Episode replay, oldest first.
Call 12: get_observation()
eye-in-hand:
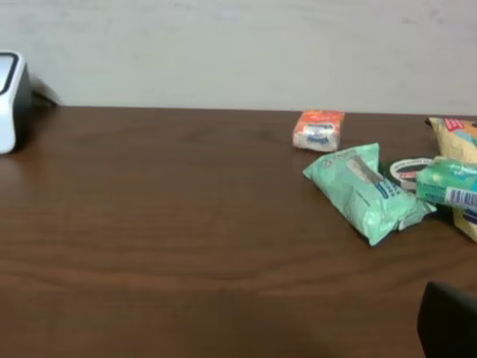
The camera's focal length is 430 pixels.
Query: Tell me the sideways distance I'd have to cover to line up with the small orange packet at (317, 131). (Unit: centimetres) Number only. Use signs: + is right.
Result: 14.5
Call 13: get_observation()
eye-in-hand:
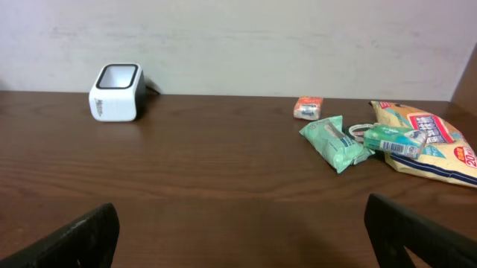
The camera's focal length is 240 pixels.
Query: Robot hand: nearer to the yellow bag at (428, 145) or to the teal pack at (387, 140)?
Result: teal pack
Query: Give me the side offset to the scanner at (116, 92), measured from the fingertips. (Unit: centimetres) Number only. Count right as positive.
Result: -23.3
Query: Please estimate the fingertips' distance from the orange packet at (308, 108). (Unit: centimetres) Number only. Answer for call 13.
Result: 44.1
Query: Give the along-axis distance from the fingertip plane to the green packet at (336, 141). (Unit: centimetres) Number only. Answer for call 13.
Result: 26.9
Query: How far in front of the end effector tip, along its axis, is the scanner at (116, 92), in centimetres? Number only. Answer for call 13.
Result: 37.9
